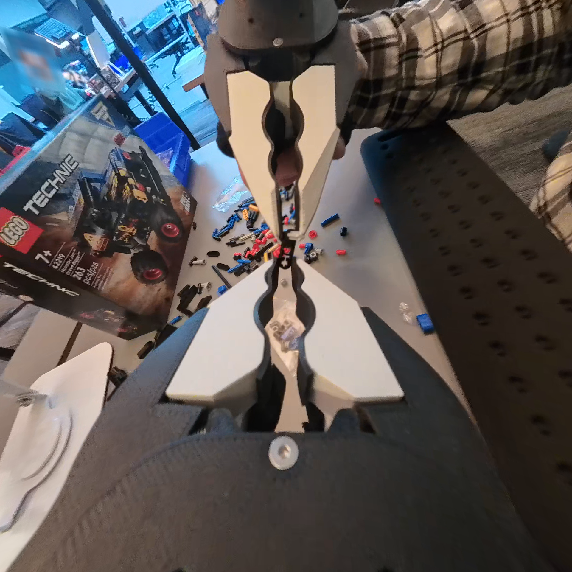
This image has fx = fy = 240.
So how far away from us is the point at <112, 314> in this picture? Approximately 28.3 cm
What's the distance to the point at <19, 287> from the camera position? Approximately 23.0 cm
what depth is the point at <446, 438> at Approximately 5.5 cm
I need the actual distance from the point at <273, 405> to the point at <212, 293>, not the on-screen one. Approximately 16.9 cm
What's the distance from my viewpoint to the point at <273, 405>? Approximately 21.2 cm
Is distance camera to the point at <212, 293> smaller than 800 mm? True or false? True
